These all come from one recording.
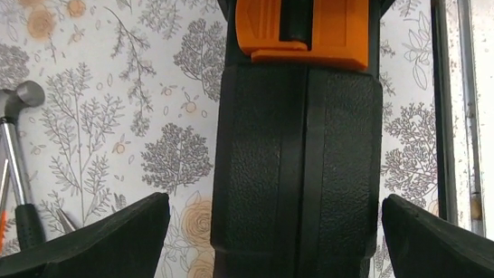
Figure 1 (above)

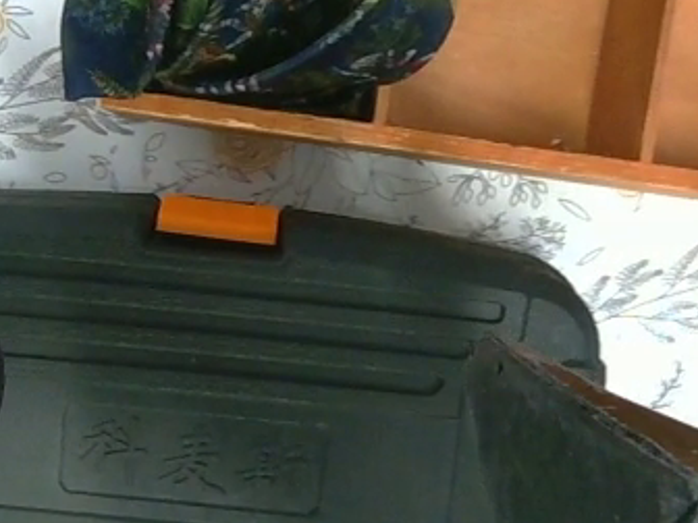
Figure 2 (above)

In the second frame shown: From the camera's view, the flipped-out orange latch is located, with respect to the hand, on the left.
